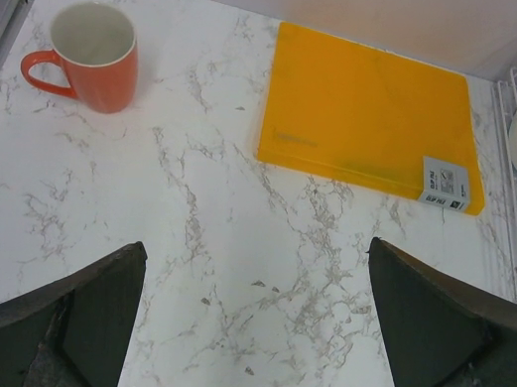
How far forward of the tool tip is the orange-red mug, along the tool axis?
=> approximately 32.1 cm
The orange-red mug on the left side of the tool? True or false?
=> true
